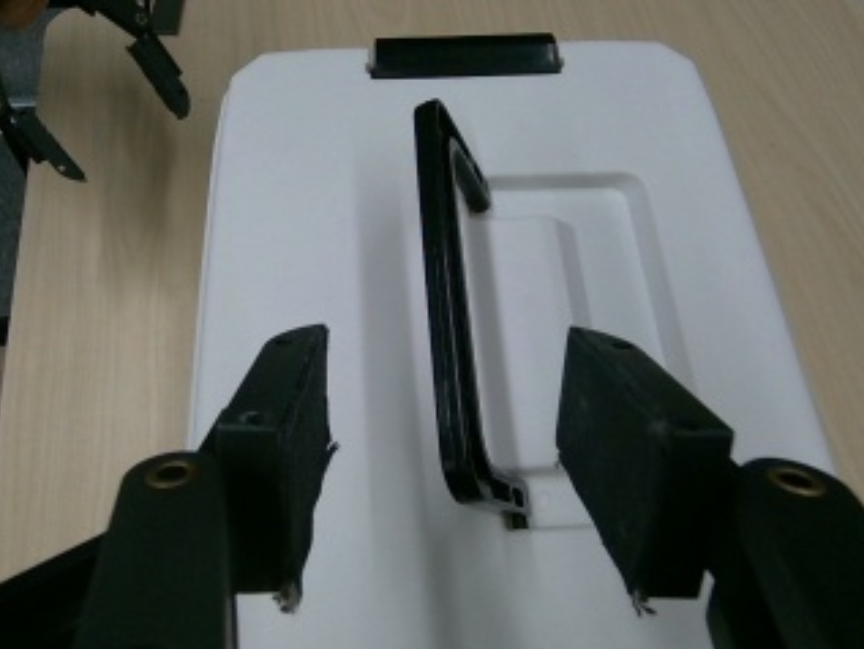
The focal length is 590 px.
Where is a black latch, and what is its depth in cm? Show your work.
Location: (464, 55)
Edges: (371, 59), (556, 53)
Size in pixels = √((556 − 371)² + (59 − 53)²) = 185 px
Physical size ≈ 6.9 cm
Distance from the camera = focal length × physical size / size in pixels = 590 × 6.9 / 185 = 22.0 cm
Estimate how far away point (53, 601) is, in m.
0.062
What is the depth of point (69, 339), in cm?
32.9
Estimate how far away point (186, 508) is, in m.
0.061
